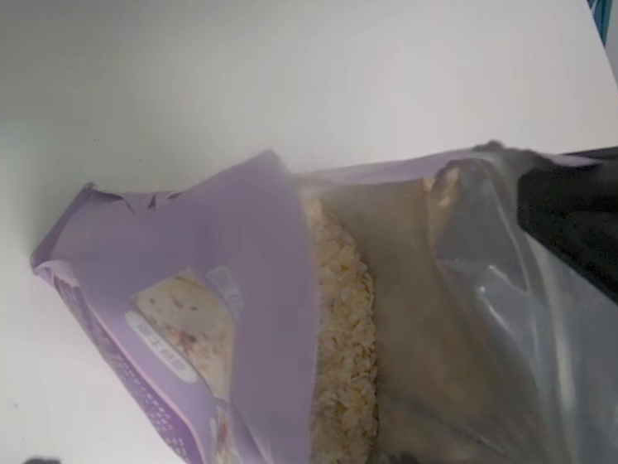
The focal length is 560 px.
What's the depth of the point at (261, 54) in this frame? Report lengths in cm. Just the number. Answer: 37.5
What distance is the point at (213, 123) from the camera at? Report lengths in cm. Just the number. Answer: 34.9
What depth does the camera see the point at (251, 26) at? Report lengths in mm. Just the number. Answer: 373
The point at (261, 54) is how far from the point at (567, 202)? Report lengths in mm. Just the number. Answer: 275
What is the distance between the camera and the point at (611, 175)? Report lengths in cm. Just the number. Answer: 13.2
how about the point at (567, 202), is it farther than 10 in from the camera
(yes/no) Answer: no
